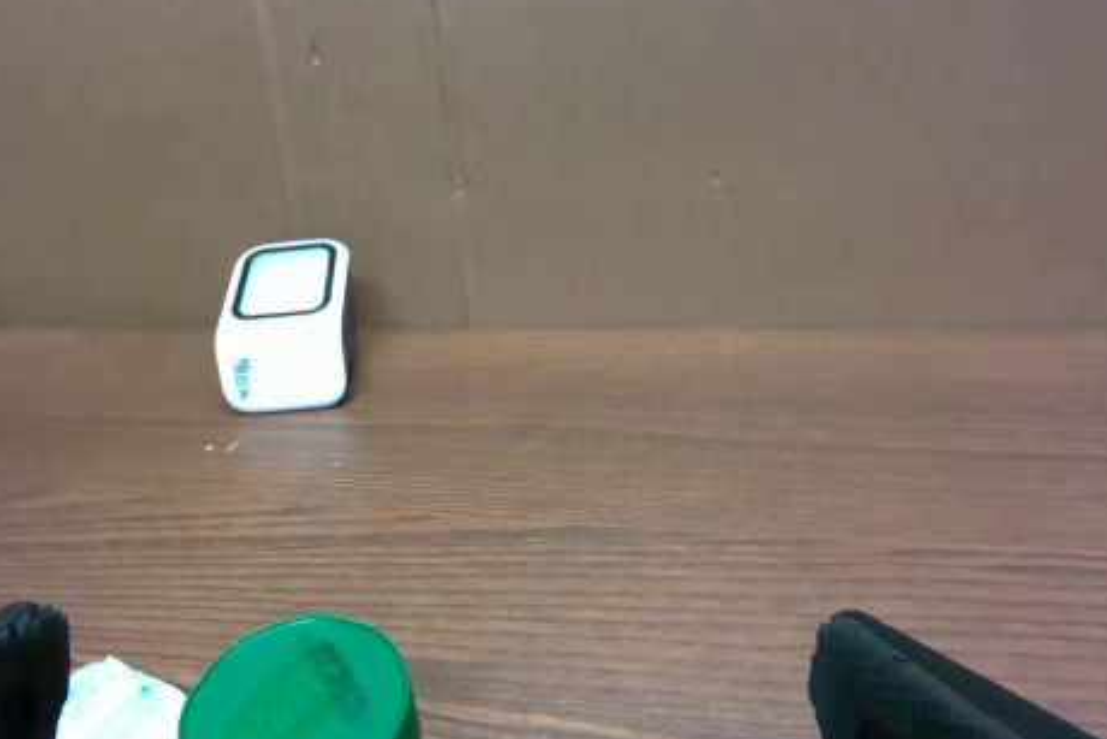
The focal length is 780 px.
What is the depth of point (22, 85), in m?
0.678
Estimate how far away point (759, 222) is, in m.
0.562
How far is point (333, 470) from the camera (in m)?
0.477
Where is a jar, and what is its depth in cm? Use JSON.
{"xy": [297, 728], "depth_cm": 21.1}
